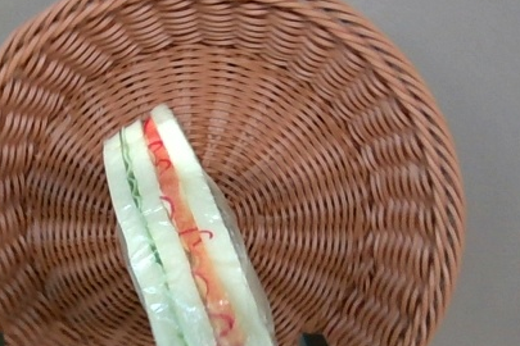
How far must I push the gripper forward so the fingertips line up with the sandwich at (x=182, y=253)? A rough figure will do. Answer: 3 inches
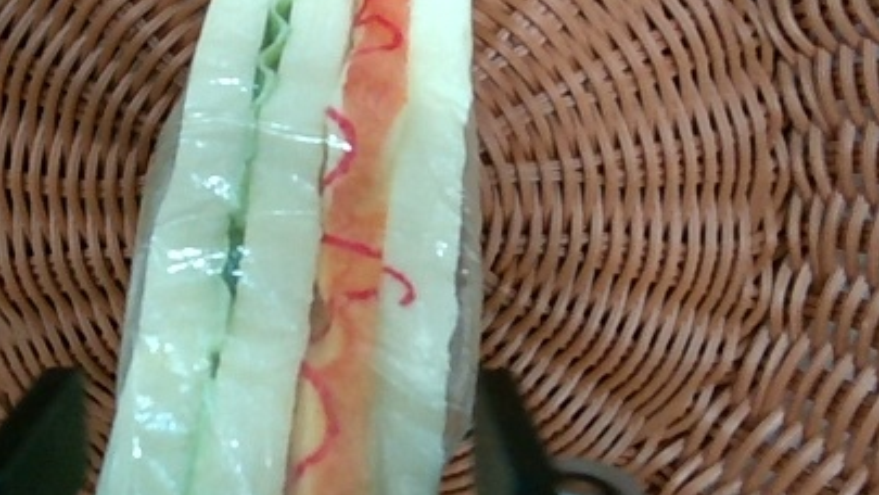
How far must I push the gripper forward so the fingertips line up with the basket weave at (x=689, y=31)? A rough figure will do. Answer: 2 inches
